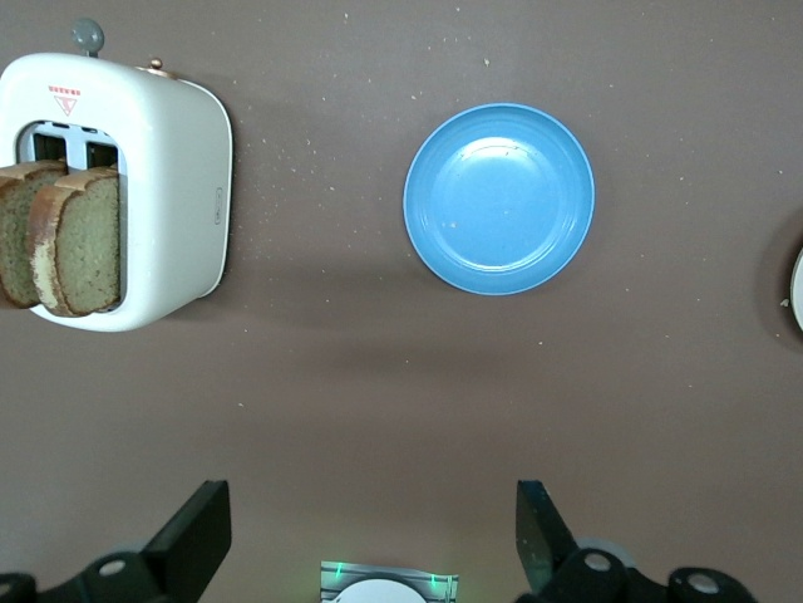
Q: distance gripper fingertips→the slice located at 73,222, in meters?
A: About 0.307m
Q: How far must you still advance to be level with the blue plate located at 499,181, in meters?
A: About 0.369m
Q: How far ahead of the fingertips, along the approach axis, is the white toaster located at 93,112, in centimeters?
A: About 21.8cm
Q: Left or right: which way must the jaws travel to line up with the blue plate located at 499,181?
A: Right
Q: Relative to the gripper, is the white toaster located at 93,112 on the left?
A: Yes
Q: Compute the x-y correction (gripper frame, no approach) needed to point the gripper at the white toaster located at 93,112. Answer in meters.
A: 0.227m left / 0.191m up
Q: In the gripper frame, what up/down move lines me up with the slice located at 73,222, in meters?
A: 0.105m up
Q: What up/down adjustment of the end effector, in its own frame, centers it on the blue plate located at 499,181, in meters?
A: 0.164m up
